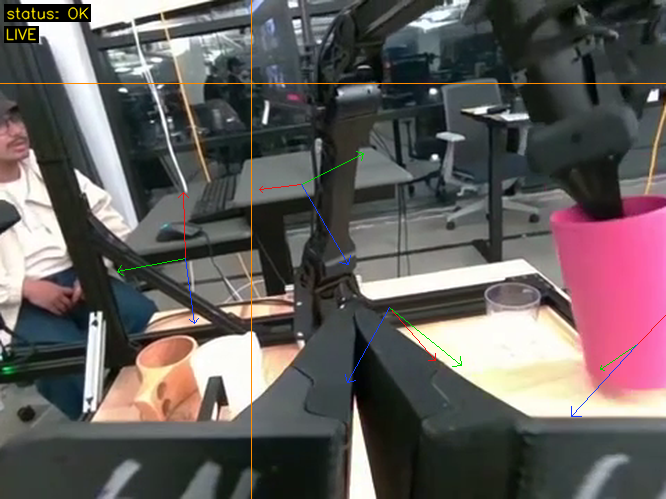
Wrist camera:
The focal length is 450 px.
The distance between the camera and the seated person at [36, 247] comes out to 1.4 meters.
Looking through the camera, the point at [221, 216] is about 1.3 meters away.
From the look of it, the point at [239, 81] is 3.6 meters from the camera.
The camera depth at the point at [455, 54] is 3.7 meters.
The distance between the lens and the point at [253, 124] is 3.8 meters.
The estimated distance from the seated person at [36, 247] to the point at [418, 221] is 3.0 meters.
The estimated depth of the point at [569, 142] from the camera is 0.3 meters.
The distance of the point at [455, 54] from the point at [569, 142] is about 3.8 meters.
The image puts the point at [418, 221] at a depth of 3.9 meters.
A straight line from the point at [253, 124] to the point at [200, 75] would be 0.6 meters long.
